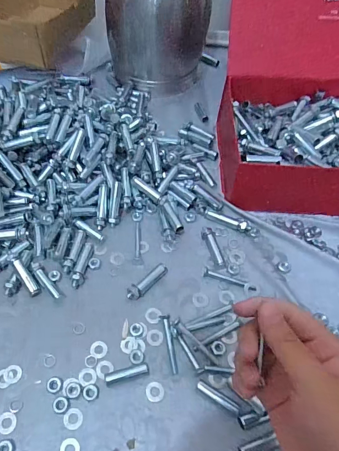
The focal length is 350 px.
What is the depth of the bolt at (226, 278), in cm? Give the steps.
Opposite edges: (204, 271), (256, 289)
Real span ~ 5.9 cm
Span in pixels = sqrt((256 - 204)**2 + (289 - 271)**2) = 55 px
Distance = focal length * real span / span in pixels = 350 * 5.9 / 55 = 37.5 cm
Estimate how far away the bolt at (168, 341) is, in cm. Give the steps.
Opposite edges: (164, 315), (176, 374)
Real span ~ 5.8 cm
Span in pixels = sqrt((176 - 164)**2 + (374 - 315)**2) = 60 px
Distance = focal length * real span / span in pixels = 350 * 5.8 / 60 = 33.8 cm
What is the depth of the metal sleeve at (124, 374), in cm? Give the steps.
Opposite edges: (104, 380), (148, 367)
Real span ~ 4.2 cm
Span in pixels = sqrt((148 - 104)**2 + (380 - 367)**2) = 46 px
Distance = focal length * real span / span in pixels = 350 * 4.2 / 46 = 32.0 cm
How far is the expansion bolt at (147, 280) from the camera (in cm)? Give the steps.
Opposite edges: (127, 298), (167, 268)
Real span ~ 5.3 cm
Span in pixels = sqrt((167 - 127)**2 + (298 - 268)**2) = 50 px
Distance = focal length * real span / span in pixels = 350 * 5.3 / 50 = 37.1 cm
